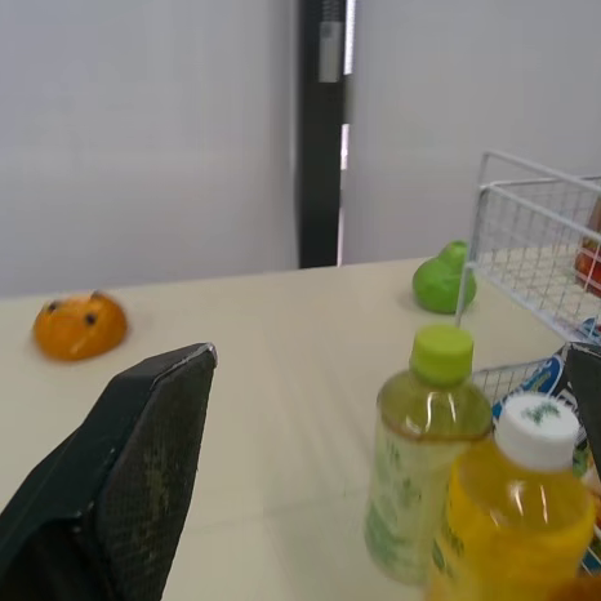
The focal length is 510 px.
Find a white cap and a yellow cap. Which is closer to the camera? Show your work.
White cap: at (535, 432), depth ≈ 18.0 cm
Yellow cap: at (444, 347), depth ≈ 24.9 cm
Compare the depths: 18.0 < 24.9
Closer to the camera: white cap
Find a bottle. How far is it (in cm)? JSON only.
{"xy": [432, 412], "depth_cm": 25.2}
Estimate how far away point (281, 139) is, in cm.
71.8
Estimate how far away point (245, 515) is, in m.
0.349
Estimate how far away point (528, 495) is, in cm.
18.2
